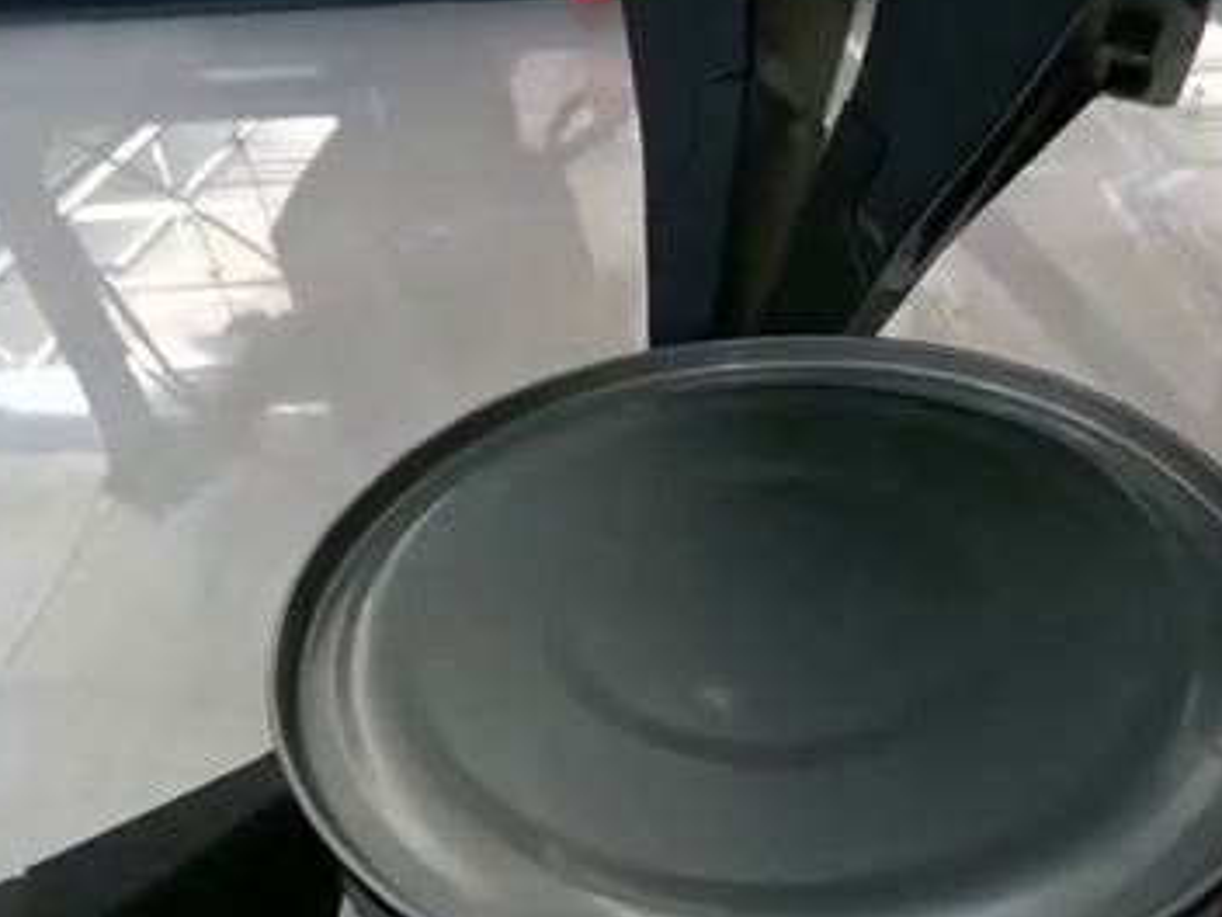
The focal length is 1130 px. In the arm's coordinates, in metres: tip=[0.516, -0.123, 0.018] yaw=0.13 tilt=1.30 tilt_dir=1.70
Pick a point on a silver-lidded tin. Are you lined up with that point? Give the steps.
Silver-lidded tin: pixel (800, 731)
Spot straight below the gripper: (791, 781)
Offset right in the image ≈ -0.002 m
Offset up in the image ≈ -0.014 m (measured parallel to the ground, though from here the point appears above the landing spot)
Image right, in the arm's axes = (cos(yaw), sin(yaw)) = (cos(0.13), sin(0.13)) = (0.992, 0.130)
Image up, in the arm's axes = (-sin(yaw), cos(yaw)) = (-0.130, 0.992)
Move = offset right * image right + offset up * image up = -0.002 * (0.992, 0.130) + (-0.014) * (-0.130, 0.992) = (0.000, -0.014) m
Target = tip + move = (0.516, -0.123) + (0.000, -0.014) = (0.516, -0.137) m
Distance to move = sqrt(0.000^2 + (-0.014)^2) = 0.014 m
Lined up (within 0.02 m)? 0.014 < 0.02, so yes
